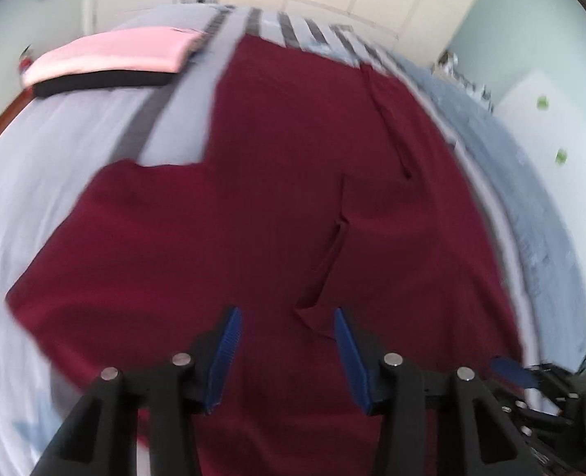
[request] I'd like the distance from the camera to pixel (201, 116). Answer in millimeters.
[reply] about 248 mm
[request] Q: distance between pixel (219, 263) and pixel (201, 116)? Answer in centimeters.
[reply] about 18.0 cm
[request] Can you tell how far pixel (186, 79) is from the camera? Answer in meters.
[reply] about 0.281 m
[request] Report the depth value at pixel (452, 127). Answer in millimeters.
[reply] about 483 mm
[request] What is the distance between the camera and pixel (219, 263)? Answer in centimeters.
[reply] about 17.5 cm
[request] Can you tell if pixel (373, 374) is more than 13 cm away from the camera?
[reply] no
